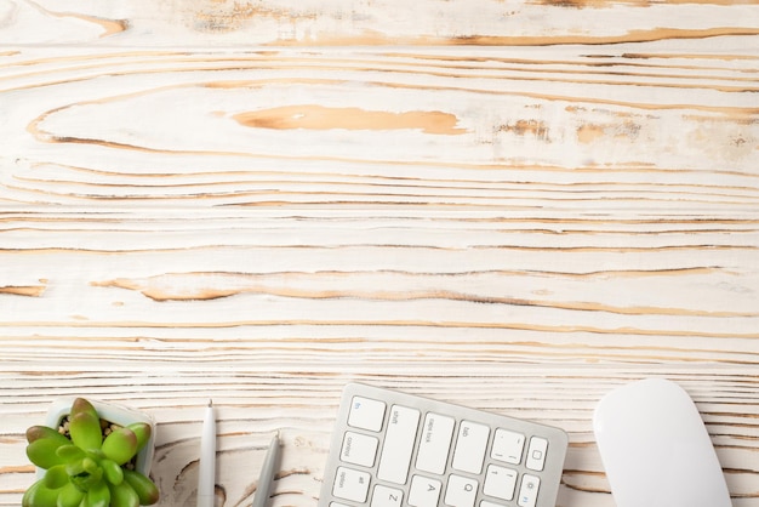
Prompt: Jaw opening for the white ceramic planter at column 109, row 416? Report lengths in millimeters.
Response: About 56 mm across.

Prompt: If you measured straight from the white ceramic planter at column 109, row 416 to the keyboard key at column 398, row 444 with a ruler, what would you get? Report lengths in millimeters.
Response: It comes to 152 mm.

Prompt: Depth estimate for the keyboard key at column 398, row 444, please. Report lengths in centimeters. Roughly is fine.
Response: Roughly 61 cm.

